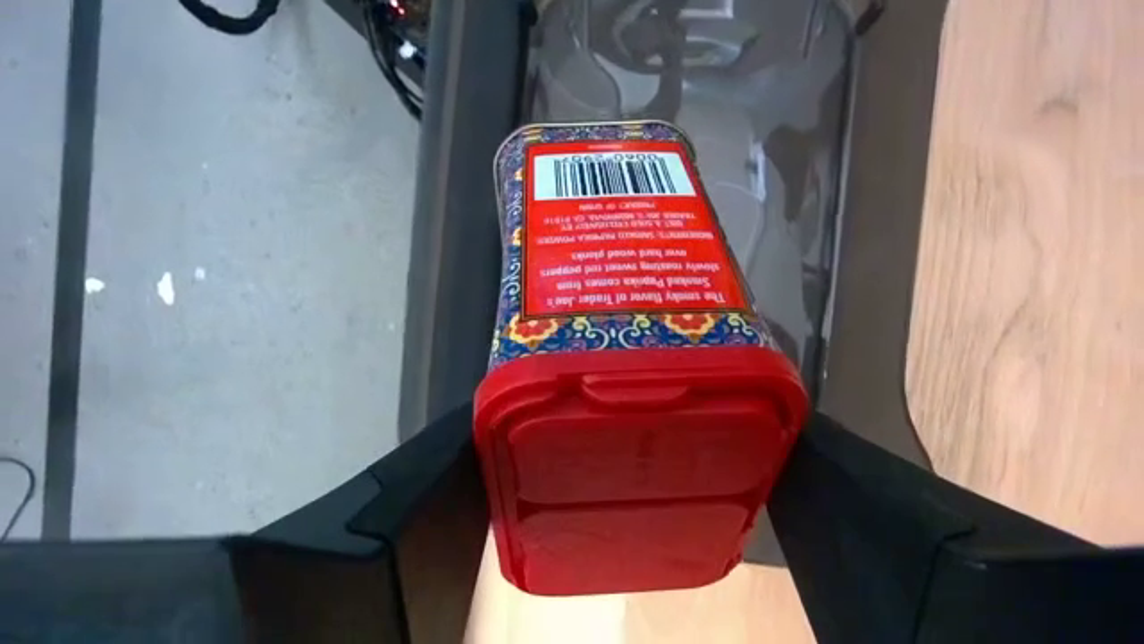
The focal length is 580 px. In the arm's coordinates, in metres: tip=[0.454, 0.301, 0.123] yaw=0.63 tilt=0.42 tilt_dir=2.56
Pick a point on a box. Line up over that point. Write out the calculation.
Box: at (624, 340)
Where the gripper would land: (630, 428)
Gap right in the image ≈ 0.002 m
Gap up in the image ≈ 0.016 m
Image right, in the arm's axes = (cos(yaw), sin(yaw)) = (cos(0.63), sin(0.63)) = (0.808, 0.589)
Image up, in the arm's axes = (-sin(yaw), cos(yaw)) = (-0.589, 0.808)
Move = gap right * image right + gap up * image up = 0.002 * (0.808, 0.589) + 0.016 * (-0.589, 0.808) = (-0.008, 0.014) m
New position = tip + move = (0.454, 0.301) + (-0.008, 0.014) = (0.446, 0.315) m
Distance to move = sqrt((-0.008)^2 + 0.014^2) = 0.016 m
Already lined up (within 0.02 m)? 0.016 < 0.02, so yes
